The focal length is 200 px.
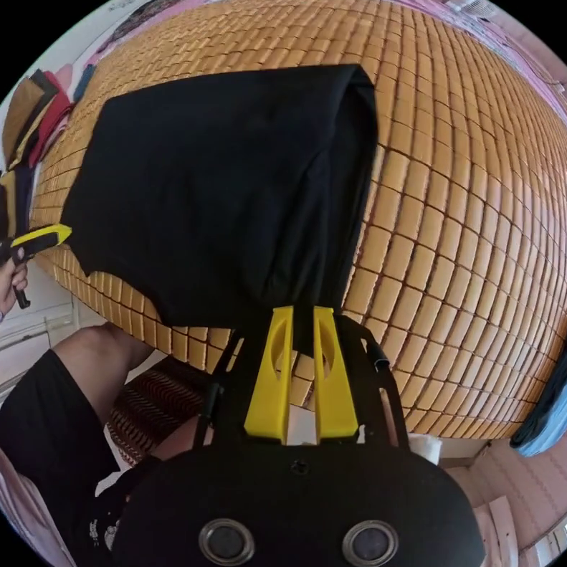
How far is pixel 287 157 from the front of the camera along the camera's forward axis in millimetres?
166

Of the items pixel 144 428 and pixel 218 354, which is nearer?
pixel 218 354

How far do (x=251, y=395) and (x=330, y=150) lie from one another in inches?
7.71

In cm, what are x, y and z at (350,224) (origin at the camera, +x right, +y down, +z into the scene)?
(5.6, -5.2, 16.2)

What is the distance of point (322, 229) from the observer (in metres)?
0.164

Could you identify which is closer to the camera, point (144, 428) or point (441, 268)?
point (441, 268)

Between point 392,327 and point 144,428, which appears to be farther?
point 144,428

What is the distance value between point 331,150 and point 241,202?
0.094 metres

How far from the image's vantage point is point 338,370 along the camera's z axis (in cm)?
7.2

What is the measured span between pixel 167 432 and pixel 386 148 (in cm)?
56.6

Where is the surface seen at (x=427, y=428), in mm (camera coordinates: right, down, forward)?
(176, 173, 163)

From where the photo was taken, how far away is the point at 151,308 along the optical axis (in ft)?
0.681

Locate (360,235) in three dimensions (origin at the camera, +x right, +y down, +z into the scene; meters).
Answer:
(0.066, -0.043, 0.165)

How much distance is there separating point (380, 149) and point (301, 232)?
0.114 meters

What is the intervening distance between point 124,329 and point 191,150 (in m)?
0.236

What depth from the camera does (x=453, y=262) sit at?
15.1cm

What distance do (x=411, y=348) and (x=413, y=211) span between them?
13.0 cm

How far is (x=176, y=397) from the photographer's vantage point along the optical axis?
1.267 feet

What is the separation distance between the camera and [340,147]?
15.9 centimetres

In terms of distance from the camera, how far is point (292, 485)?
3.3 cm

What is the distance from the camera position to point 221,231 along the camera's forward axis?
180 millimetres
